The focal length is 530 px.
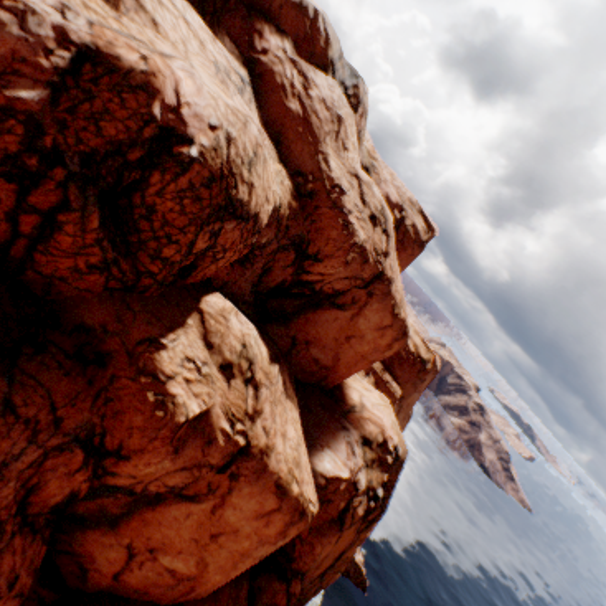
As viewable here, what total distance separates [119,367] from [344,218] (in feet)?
54.3

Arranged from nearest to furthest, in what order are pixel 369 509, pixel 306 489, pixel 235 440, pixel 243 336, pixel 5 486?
pixel 5 486
pixel 235 440
pixel 243 336
pixel 306 489
pixel 369 509

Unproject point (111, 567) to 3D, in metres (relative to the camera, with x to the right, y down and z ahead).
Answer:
(-9.04, 12.18, 24.92)

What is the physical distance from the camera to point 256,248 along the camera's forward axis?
2789 centimetres

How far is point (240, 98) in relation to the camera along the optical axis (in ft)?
80.2

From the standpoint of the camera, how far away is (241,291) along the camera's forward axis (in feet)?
92.3

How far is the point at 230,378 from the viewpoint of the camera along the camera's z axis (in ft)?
77.8

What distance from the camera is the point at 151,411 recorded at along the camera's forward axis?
64.1 feet

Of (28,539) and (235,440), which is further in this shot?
(235,440)

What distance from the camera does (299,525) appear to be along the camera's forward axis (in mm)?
28447

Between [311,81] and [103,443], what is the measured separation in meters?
23.0

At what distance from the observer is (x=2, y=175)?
1504 centimetres

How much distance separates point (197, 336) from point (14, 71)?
41.1 feet

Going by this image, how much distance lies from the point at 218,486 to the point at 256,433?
288 centimetres

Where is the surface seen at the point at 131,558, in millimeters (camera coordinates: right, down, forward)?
(-8085, 11727, 24884)

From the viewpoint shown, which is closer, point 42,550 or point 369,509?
point 42,550

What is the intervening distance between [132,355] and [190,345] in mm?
3000

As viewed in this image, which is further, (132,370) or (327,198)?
(327,198)

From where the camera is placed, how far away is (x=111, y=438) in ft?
64.3

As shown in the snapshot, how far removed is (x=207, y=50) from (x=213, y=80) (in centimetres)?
285

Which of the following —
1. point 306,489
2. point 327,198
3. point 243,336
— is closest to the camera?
point 243,336

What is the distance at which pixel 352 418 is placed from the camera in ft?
129

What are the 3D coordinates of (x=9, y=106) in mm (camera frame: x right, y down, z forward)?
(-8764, -5859, 14239)
